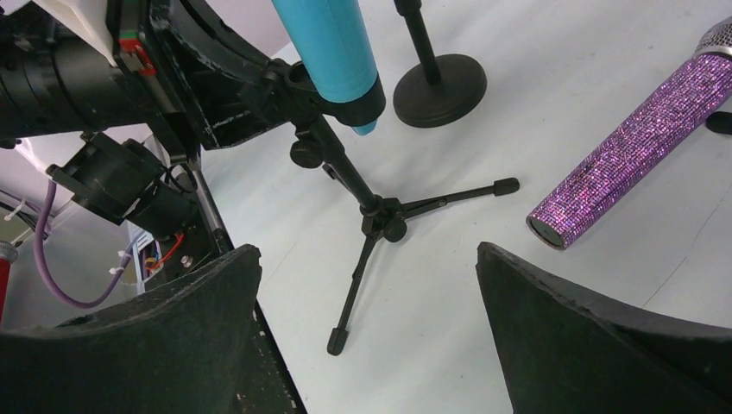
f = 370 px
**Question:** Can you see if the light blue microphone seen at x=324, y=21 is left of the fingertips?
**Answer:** Yes.

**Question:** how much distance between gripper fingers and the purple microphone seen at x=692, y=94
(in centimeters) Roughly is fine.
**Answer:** 28 cm.

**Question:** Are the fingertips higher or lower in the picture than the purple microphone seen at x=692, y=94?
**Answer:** Lower.

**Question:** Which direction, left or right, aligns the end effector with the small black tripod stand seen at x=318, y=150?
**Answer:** Left.

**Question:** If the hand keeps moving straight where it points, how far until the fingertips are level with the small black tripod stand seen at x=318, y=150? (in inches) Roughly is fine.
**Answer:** 4 in.

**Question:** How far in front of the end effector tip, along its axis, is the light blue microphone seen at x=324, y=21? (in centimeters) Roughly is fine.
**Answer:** 7 cm.

